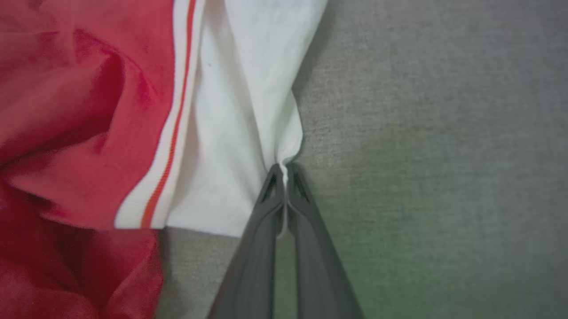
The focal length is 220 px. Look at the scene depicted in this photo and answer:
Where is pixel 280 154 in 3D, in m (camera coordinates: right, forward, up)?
(-0.001, 0.099, 0.001)

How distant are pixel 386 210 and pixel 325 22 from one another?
9.4 centimetres

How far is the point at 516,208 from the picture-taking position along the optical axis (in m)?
0.084

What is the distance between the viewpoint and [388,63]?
0.099 m

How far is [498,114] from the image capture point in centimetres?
8.9

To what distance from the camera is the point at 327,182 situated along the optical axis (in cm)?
9.7

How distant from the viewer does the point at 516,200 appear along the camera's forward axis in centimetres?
8.4

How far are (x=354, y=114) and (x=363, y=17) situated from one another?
0.161 ft

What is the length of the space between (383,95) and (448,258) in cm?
7.5

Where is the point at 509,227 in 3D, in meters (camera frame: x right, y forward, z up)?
(0.093, 0.083, -0.029)

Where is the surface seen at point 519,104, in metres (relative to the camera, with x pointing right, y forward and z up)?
(0.103, 0.088, 0.023)

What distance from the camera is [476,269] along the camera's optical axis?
3.31 inches

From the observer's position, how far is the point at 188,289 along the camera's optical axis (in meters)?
0.103

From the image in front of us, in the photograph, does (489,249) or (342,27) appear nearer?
(489,249)

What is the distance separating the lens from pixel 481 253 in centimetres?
8.4

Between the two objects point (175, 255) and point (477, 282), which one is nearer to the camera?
point (477, 282)

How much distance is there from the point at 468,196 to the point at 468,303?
0.044 metres

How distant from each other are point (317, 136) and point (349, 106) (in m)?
0.020

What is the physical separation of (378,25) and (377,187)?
0.251ft

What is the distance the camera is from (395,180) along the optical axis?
93mm
